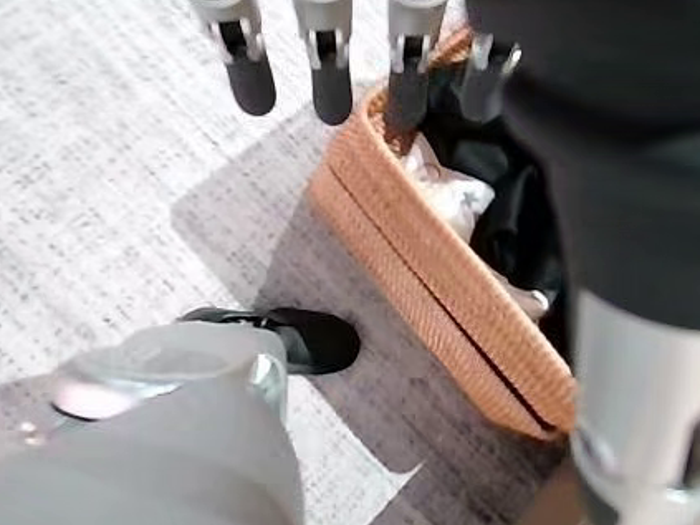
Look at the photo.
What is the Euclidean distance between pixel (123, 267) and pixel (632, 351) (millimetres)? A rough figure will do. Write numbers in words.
Five hundred ninety-seven millimetres
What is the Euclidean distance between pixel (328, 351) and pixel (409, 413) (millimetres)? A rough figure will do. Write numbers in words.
One hundred twenty-eight millimetres
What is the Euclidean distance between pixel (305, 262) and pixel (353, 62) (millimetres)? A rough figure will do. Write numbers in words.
Two hundred seventy millimetres
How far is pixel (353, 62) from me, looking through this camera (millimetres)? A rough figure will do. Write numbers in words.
Six hundred seventy-three millimetres
